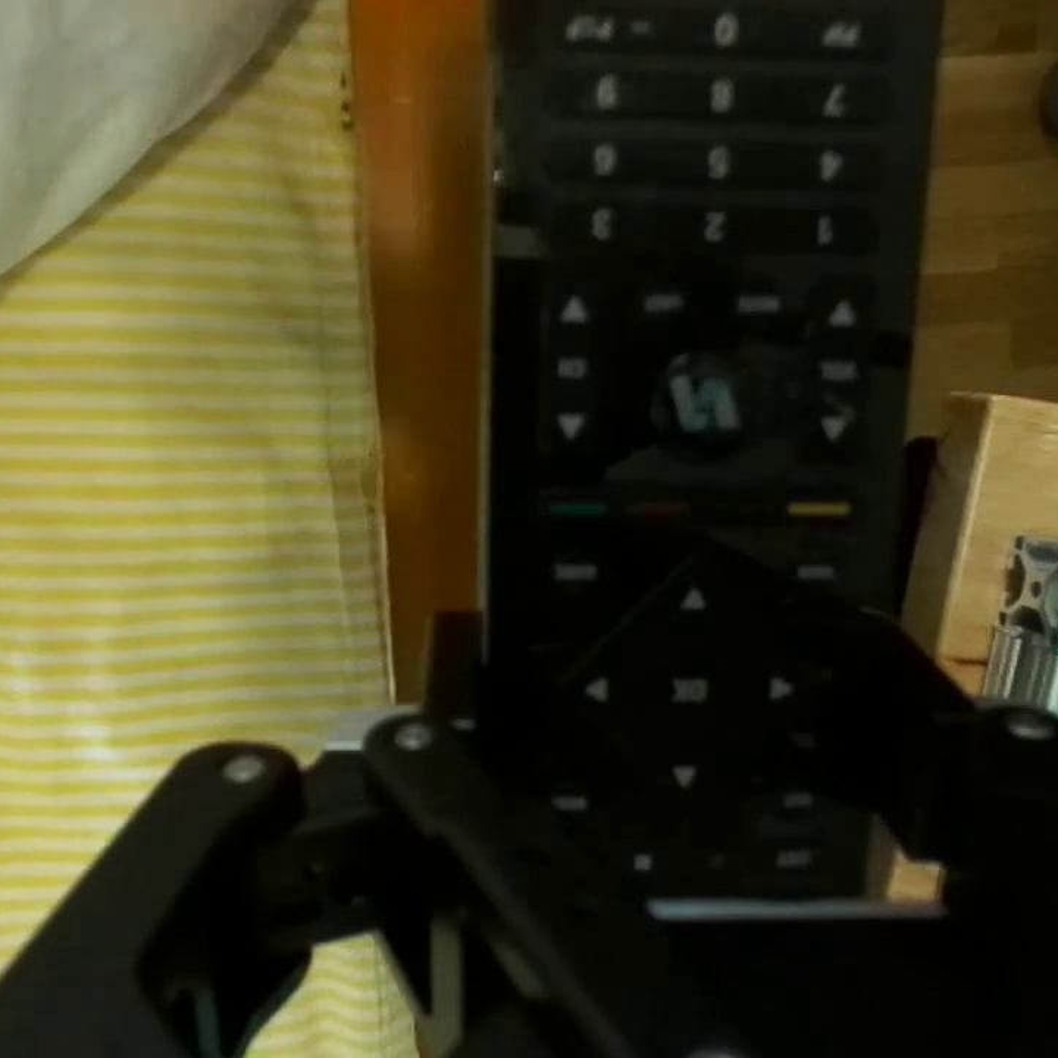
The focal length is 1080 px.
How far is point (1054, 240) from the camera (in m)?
1.264
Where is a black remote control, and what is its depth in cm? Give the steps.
Position in the image: (663, 130)
Edges: (490, 439), (901, 450)
Apparent size = √((901 - 490)² + (450 - 439)²) = 411 px
Physical size ≈ 5.6 cm
Depth = focal length × physical size / apparent size = 1080 × 5.6 / 411 = 14.7 cm
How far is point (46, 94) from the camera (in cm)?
25.3
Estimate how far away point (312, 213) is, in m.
0.337
